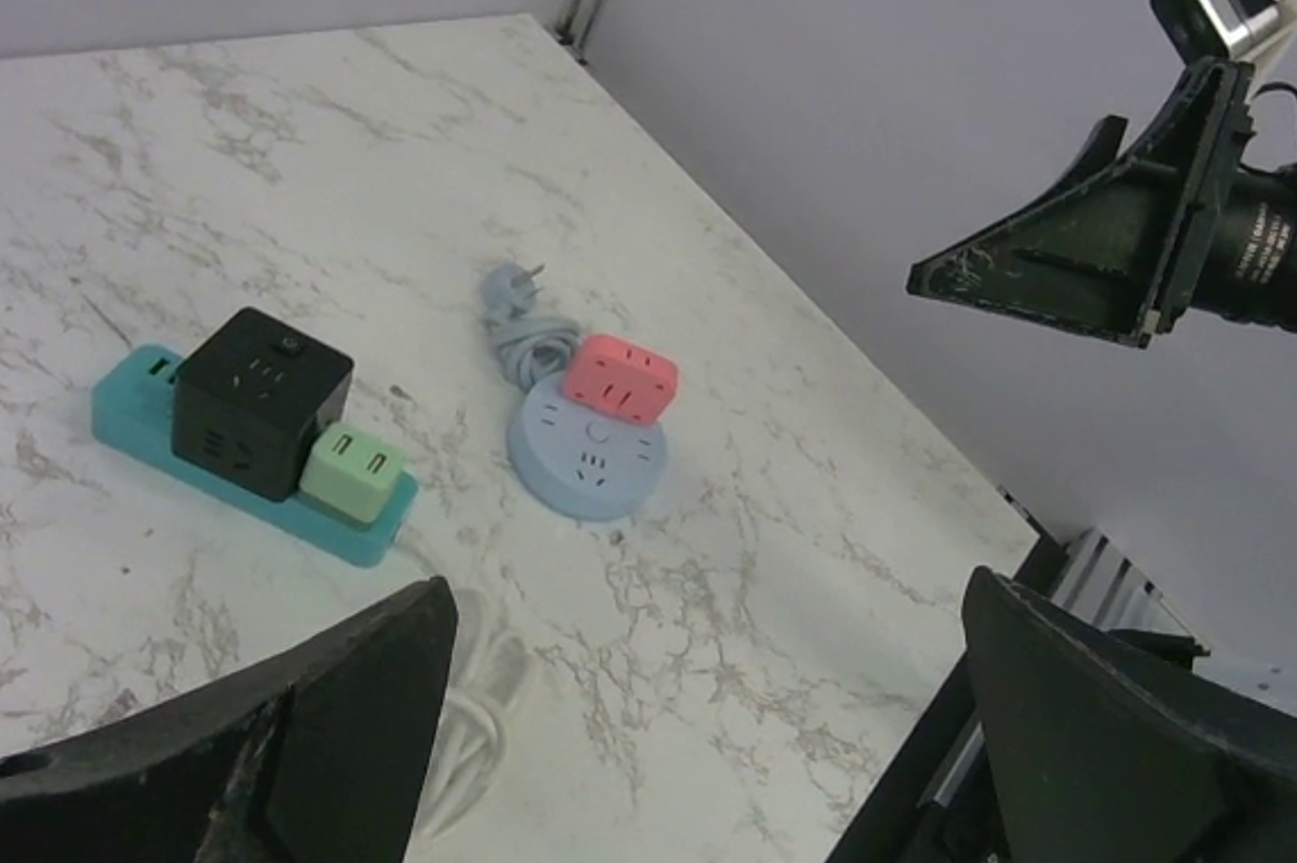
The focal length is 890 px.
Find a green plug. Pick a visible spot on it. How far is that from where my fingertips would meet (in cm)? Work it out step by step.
Where the fingertips would meet: at (705, 596), depth ~ 14.9 cm
Green plug: at (350, 475), depth ~ 42.5 cm
Forward = object depth - fingertip depth = 42.5 - 14.9 = 27.6 cm
Right of the fingertips ~ -17.3 cm
Down from the fingertips ~ -2.3 cm
Distance = sqrt(forward**2 + right**2 + down**2) = sqrt(27.6**2 + (-17.3)**2 + (-2.3)**2) = 32.7 cm
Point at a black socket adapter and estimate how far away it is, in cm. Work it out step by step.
Pixel: (260, 389)
Edge pixels: (217, 474), (292, 329)
Size in pixels = sqrt((292 - 217)**2 + (474 - 329)**2) = 163 px
Physical size ~ 7.9 cm
Distance from the camera = focal length * physical size / size in pixels = 890 * 7.9 / 163 = 43.1 cm
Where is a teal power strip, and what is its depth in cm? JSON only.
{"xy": [135, 396], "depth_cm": 44.0}
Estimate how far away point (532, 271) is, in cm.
62.4
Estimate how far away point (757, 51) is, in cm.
83.0
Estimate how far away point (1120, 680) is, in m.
0.096
